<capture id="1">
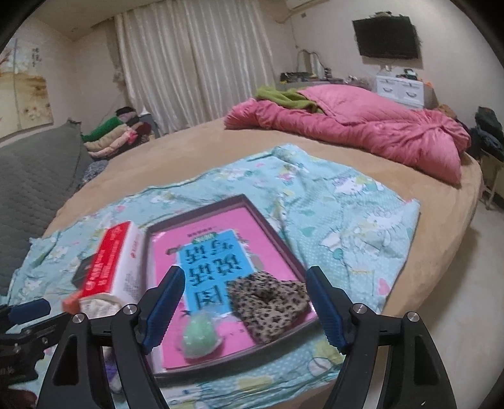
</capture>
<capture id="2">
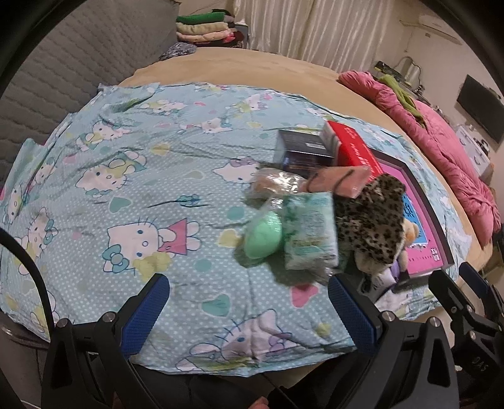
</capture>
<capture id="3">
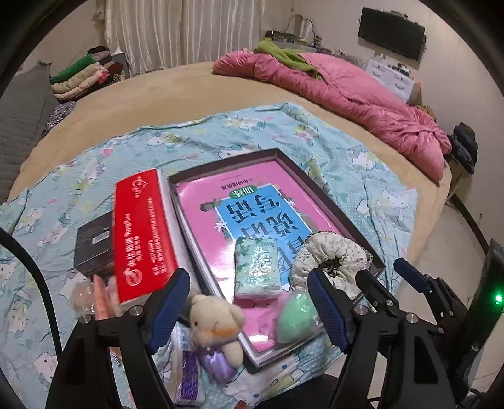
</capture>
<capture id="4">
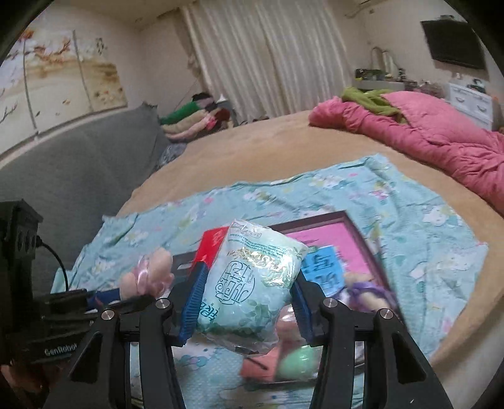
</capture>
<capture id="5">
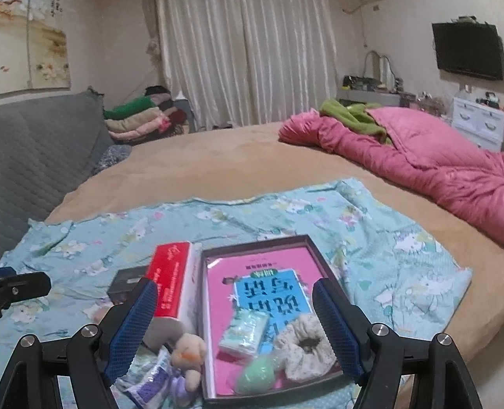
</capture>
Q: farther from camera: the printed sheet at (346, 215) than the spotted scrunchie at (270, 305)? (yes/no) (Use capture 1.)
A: yes
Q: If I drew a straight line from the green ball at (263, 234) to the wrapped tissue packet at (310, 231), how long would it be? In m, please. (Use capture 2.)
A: 0.049
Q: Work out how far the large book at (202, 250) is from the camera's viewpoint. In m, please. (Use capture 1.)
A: 0.340
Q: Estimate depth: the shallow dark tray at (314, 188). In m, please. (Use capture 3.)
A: 0.323
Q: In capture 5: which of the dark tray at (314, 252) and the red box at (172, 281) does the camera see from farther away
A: dark tray
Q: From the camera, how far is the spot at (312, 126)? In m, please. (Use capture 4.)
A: 1.091
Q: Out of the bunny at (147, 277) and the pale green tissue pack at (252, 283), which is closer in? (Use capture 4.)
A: pale green tissue pack
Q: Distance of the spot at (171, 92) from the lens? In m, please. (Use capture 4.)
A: 2.257
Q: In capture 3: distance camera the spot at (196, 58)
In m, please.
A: 1.920
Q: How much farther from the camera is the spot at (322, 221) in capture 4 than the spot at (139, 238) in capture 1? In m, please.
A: 0.076
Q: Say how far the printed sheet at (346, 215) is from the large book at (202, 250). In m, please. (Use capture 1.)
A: 0.273
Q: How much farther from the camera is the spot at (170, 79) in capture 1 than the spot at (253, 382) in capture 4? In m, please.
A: 2.020
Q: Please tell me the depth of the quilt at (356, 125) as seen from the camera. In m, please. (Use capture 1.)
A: 0.599
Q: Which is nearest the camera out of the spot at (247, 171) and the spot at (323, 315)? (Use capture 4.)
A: spot at (323, 315)
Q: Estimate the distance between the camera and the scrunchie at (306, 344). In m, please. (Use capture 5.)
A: 0.279
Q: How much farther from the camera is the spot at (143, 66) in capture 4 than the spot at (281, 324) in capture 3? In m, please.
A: 1.622
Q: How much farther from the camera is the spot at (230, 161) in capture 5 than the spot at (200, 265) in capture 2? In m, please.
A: 0.871
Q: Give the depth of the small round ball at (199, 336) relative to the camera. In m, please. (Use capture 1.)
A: 0.165
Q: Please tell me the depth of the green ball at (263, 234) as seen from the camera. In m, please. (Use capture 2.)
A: 0.199
